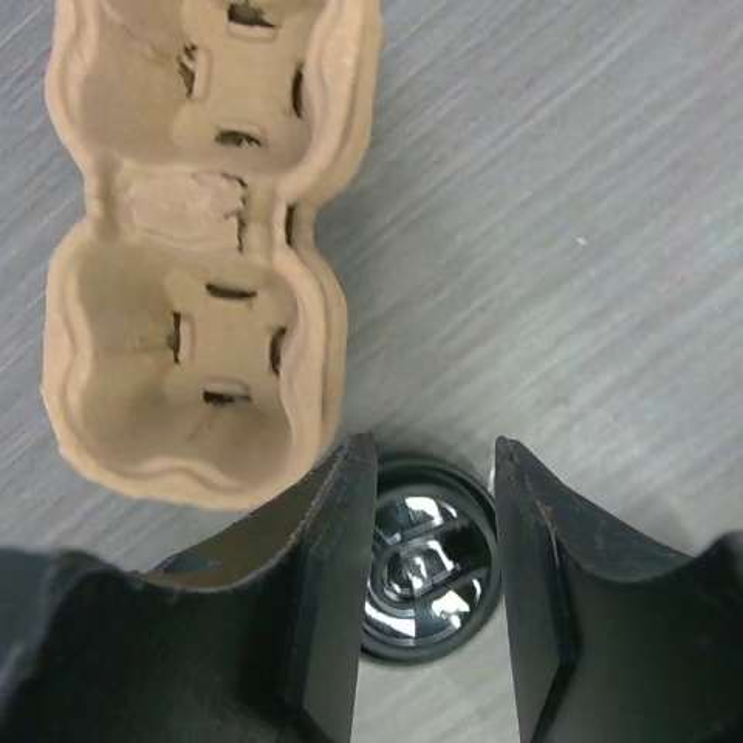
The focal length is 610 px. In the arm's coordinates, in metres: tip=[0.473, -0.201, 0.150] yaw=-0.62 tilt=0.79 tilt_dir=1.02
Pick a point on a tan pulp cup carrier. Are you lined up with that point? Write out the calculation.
Tan pulp cup carrier: pixel (209, 116)
Spot straight below the gripper: (455, 388)
Offset right in the image ~ -0.095 m
Offset up in the image ~ 0.111 m
Image right, in the arm's axes = (cos(yaw), sin(yaw)) = (cos(-0.62), sin(-0.62)) = (0.814, -0.581)
Image up, in the arm's axes = (-sin(yaw), cos(yaw)) = (0.581, 0.814)
Move = offset right * image right + offset up * image up = -0.095 * (0.814, -0.581) + 0.111 * (0.581, 0.814) = (-0.013, 0.146) m
Target = tip + move = (0.473, -0.201) + (-0.013, 0.146) = (0.460, -0.055) m
Length of the move = sqrt((-0.013)**2 + 0.146**2) = 0.147 m
Lined up (within 0.02 m)? 0.147 >= 0.02, so no
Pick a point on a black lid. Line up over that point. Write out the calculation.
Black lid: pixel (434, 584)
Spot straight below the gripper: (455, 388)
Offset right in the image ~ -0.007 m
Offset up in the image ~ -0.076 m
Image right, in the arm's axes = (cos(yaw), sin(yaw)) = (cos(-0.62), sin(-0.62)) = (0.814, -0.581)
Image up, in the arm's axes = (-sin(yaw), cos(yaw)) = (0.581, 0.814)
Move = offset right * image right + offset up * image up = -0.007 * (0.814, -0.581) + (-0.076) * (0.581, 0.814) = (-0.050, -0.058) m
Target = tip + move = (0.473, -0.201) + (-0.050, -0.058) = (0.423, -0.259) m
Length of the move = sqrt((-0.050)**2 + (-0.058)**2) = 0.077 m
Lined up to begin with (within 0.02 m)? 0.077 >= 0.02, so no
